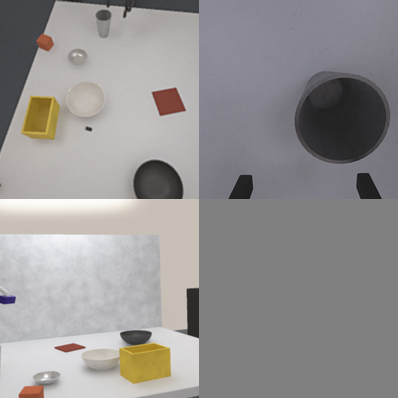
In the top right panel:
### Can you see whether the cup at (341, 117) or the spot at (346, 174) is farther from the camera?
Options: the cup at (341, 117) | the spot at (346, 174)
the spot at (346, 174)

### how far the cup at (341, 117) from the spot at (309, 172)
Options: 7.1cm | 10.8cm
10.8cm

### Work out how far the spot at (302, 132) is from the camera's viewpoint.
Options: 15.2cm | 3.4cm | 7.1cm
15.2cm

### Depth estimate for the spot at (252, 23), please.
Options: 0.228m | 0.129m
0.228m

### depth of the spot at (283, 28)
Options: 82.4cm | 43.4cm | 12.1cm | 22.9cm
22.9cm

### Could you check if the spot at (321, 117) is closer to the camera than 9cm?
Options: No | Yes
No

